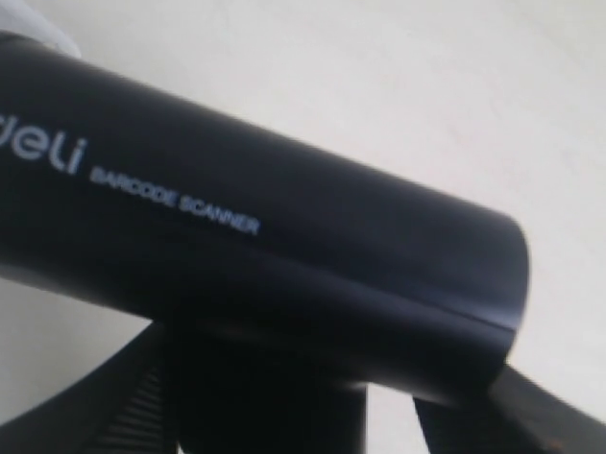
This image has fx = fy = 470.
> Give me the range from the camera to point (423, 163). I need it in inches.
About 9.8 in.
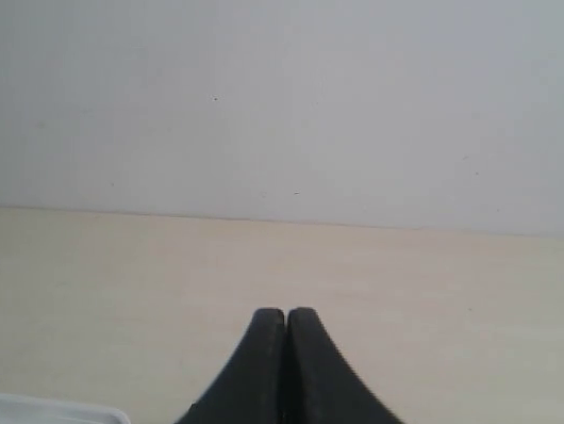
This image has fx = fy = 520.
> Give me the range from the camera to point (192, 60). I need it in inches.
About 24.1 in.
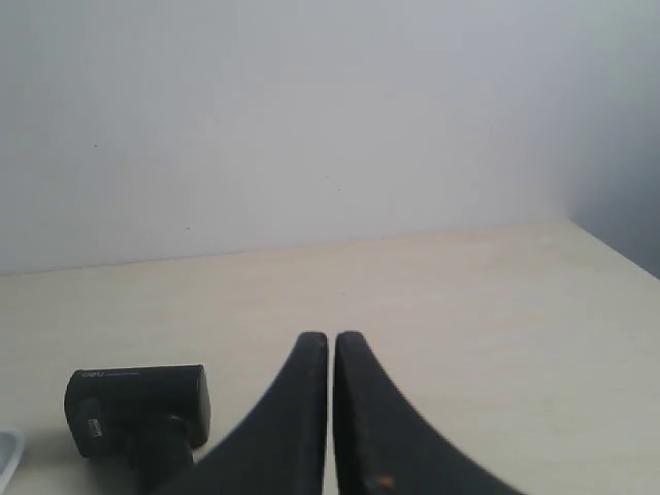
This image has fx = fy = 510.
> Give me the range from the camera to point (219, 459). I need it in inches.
About 2.7 in.
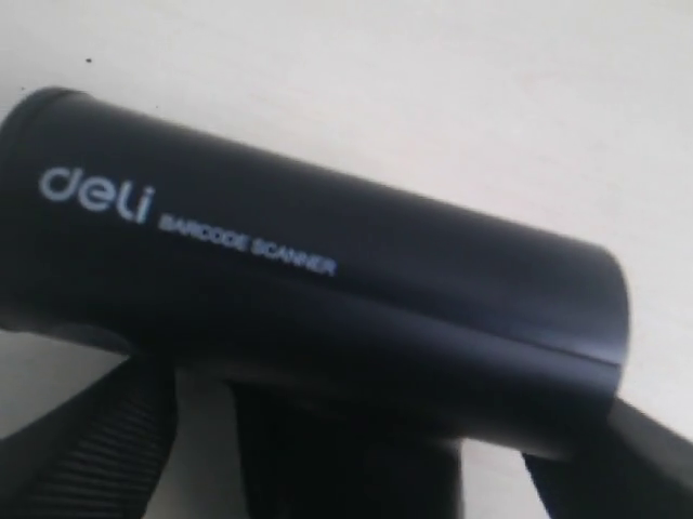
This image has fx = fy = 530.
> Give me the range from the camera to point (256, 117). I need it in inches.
About 6.3 in.
